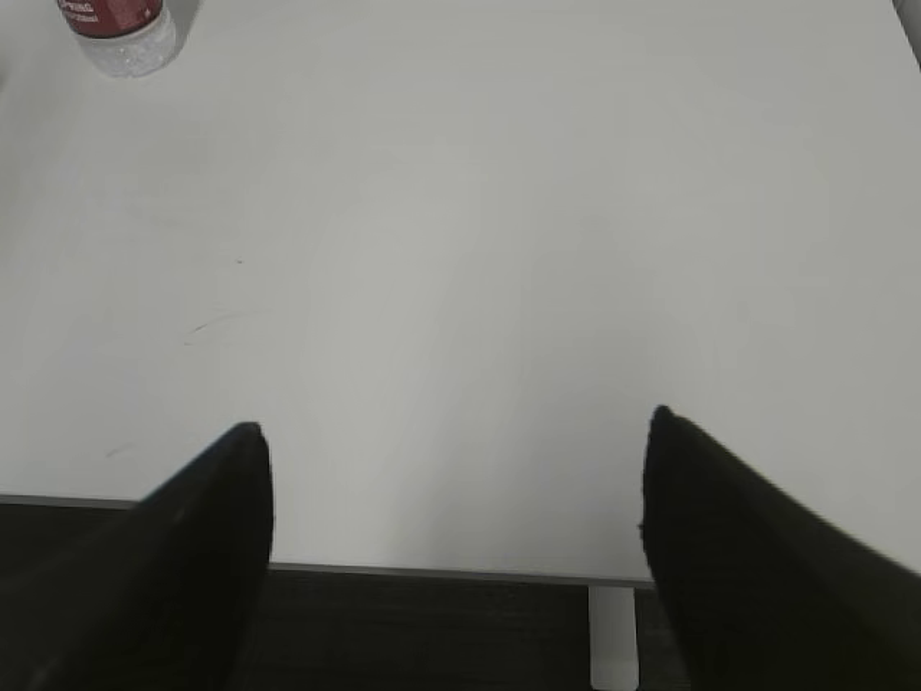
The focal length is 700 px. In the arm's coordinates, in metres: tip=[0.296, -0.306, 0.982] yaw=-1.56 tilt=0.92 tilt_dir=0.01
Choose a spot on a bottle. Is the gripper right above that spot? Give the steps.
Bottle: at (125, 36)
Where the gripper would land: (448, 607)
Offset right in the image ≈ -0.201 m
Offset up in the image ≈ 0.337 m
Image right, in the arm's axes = (cos(yaw), sin(yaw)) = (cos(-1.56), sin(-1.56)) = (0.011, -1.000)
Image up, in the arm's axes = (-sin(yaw), cos(yaw)) = (1.000, 0.011)
Move = offset right · image right + offset up · image up = -0.201 · (0.011, -1.000) + 0.337 · (1.000, 0.011) = (0.335, 0.205) m
New position = tip + move = (0.296, -0.306) + (0.335, 0.205) = (0.631, -0.101) m
Length of the move = √(0.335² + 0.205²) = 0.393 m
Lined up (within 0.02 m)? 0.393 ≥ 0.02, so no
